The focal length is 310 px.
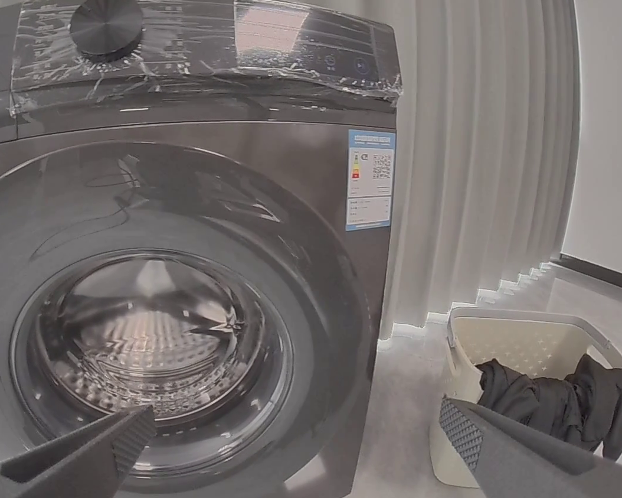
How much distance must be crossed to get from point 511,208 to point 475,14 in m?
0.889

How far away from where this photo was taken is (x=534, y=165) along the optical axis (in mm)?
1385

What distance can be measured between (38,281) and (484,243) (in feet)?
4.913

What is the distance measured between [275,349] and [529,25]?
6.156 ft

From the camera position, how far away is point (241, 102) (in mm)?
248

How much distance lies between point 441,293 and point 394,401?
0.590 meters

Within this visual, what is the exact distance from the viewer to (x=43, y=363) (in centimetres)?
25.8

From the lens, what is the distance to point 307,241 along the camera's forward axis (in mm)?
282

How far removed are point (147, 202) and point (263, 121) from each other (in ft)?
0.409

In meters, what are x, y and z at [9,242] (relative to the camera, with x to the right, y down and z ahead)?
(-0.228, -0.006, 0.171)

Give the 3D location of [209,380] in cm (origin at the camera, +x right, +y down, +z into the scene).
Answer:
(-14.5, 19.0, 40.8)

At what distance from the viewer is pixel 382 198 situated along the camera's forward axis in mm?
351

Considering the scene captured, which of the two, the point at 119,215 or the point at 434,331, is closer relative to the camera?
the point at 119,215

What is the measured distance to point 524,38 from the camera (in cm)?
109.9

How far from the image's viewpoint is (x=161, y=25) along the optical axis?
201mm

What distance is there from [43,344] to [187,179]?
0.256m

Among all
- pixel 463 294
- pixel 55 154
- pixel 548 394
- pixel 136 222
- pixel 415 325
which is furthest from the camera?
pixel 463 294

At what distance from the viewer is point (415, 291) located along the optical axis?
3.783 feet

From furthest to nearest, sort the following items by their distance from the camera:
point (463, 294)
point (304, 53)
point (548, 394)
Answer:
point (463, 294), point (548, 394), point (304, 53)

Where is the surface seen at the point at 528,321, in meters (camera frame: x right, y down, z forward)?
(0.529, 0.173, 0.648)

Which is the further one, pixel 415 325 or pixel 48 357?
pixel 415 325

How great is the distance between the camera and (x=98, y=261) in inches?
8.84

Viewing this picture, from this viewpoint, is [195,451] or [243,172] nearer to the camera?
[243,172]
